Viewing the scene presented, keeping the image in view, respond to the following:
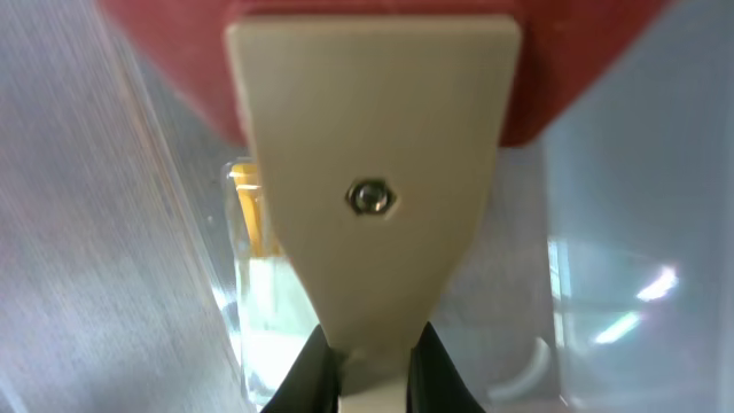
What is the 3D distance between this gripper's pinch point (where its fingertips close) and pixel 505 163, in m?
0.097

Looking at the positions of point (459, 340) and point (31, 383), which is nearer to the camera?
point (459, 340)

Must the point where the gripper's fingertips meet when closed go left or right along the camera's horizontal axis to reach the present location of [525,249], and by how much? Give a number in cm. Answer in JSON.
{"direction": "right", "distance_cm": 7.1}

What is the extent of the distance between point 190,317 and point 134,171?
0.082 meters

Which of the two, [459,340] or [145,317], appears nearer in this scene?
[459,340]

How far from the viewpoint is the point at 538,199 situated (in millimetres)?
154

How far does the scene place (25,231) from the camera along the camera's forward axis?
201 millimetres

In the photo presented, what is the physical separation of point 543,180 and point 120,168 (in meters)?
0.194

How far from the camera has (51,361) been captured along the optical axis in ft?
0.749

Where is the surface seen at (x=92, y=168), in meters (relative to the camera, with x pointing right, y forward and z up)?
(-0.134, 0.183, 0.018)

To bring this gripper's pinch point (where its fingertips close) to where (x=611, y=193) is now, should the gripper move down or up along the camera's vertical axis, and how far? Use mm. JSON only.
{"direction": "up", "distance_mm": 40}

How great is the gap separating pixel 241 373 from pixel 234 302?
45 millimetres

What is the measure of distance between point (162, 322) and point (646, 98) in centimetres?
25.1

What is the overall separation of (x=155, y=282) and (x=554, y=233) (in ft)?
0.651

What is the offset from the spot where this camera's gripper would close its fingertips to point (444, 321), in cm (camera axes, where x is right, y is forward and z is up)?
(3.9, 8.3, -2.1)

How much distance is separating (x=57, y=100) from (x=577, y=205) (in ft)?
0.786

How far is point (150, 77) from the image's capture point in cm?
16.4

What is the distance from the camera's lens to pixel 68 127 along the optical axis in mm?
178

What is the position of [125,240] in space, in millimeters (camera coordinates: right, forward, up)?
(-124, 192, -18)

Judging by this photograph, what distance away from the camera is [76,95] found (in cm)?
17.3

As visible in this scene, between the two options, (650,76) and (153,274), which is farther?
(153,274)

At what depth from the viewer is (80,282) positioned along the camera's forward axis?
20.6 cm

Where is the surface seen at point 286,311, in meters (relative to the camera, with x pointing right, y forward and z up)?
(-0.030, 0.142, -0.040)

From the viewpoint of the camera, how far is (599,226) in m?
0.154

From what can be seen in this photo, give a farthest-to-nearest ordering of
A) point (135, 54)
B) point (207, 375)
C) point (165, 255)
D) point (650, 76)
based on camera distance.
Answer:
point (207, 375)
point (165, 255)
point (135, 54)
point (650, 76)

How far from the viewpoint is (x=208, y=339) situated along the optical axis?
203 mm

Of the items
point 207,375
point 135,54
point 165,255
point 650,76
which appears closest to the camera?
point 650,76
